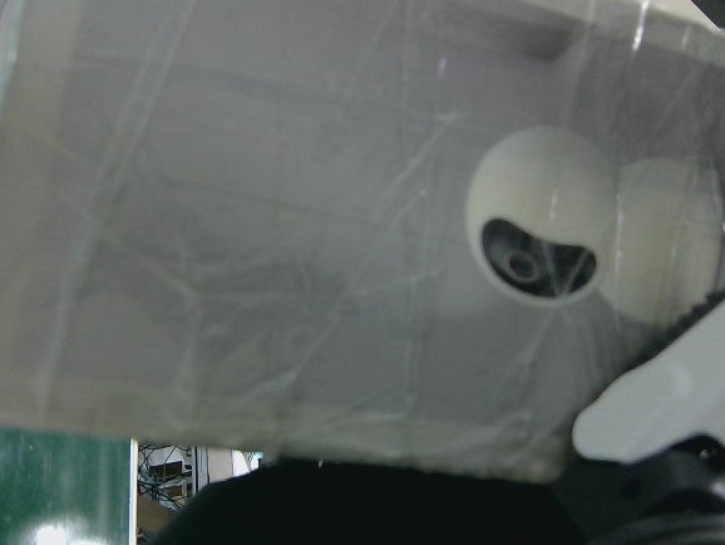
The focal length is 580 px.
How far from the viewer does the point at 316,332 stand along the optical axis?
19.3 centimetres

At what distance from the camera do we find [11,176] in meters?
0.19

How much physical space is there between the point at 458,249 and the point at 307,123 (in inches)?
2.65

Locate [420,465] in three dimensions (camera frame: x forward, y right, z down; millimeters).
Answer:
(186, 19, 62)

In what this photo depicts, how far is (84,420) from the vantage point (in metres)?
0.18

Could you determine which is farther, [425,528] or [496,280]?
[496,280]

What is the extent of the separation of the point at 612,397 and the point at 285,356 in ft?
0.35

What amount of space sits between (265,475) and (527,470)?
89 mm

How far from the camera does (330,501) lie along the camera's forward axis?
189 millimetres

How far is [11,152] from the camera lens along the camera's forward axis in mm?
188

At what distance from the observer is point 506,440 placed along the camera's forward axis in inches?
7.53

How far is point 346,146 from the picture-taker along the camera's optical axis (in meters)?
0.20

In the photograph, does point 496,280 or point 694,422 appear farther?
point 496,280

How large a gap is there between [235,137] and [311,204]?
0.111ft

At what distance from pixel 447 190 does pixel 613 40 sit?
8.6 cm

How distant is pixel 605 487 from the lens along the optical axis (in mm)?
174

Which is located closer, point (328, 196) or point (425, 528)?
point (425, 528)

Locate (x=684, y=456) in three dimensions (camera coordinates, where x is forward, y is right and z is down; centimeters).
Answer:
(17.2, 9.7, 5.5)

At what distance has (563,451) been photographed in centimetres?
19.2

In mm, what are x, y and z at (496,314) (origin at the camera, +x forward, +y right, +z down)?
(199, 46, 14)

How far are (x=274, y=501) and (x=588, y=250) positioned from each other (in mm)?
139
